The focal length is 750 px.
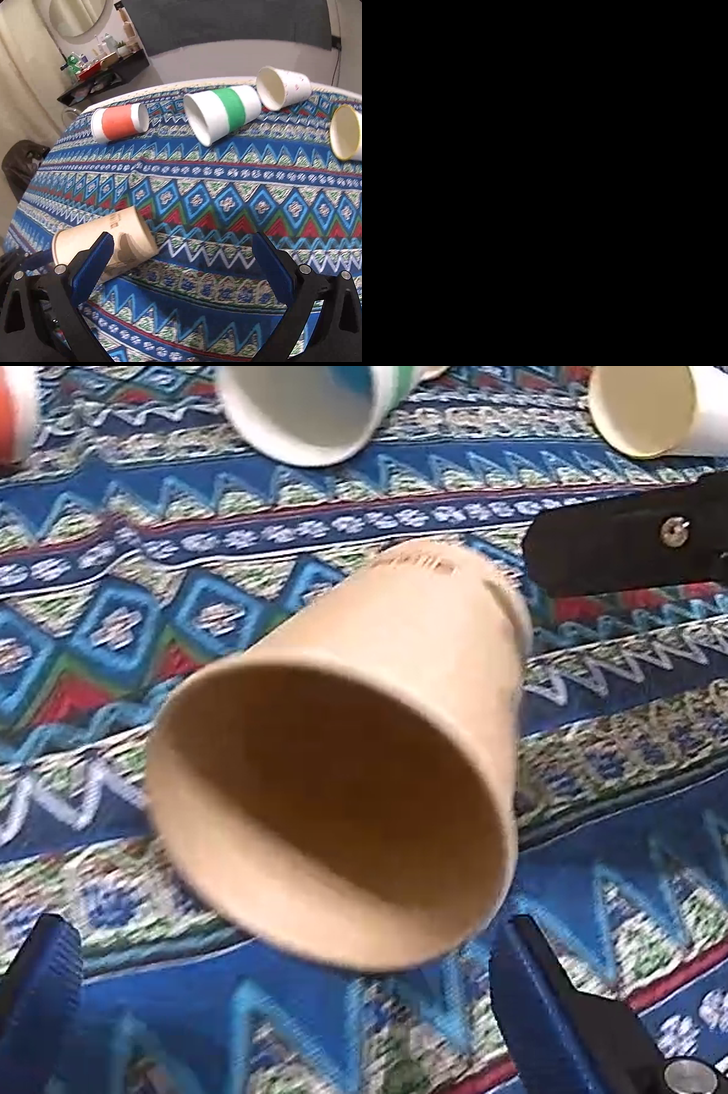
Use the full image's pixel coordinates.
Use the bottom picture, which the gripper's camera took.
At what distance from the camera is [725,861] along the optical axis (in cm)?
19.8

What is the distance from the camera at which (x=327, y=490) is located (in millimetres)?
296

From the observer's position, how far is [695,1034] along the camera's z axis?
158 mm

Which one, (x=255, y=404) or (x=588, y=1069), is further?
(x=255, y=404)

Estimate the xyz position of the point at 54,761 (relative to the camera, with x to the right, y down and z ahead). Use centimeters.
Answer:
(-7.8, 0.8, 18.0)

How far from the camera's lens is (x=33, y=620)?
21.5 cm

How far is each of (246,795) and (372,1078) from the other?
0.068 metres

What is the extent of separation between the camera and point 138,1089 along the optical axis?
0.130 meters

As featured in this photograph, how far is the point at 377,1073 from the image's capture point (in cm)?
14.2

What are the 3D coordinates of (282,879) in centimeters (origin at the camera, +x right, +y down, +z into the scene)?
(-1.8, 3.3, 16.3)

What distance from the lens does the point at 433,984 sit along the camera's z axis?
15.8 cm

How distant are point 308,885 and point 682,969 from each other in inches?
3.82

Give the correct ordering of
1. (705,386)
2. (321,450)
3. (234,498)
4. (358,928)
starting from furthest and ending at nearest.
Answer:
(705,386), (321,450), (234,498), (358,928)

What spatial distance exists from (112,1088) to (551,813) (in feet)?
0.426

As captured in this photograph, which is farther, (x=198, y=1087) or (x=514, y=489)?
(x=514, y=489)

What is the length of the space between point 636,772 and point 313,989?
0.392 feet

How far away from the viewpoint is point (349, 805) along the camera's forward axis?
17.6 cm
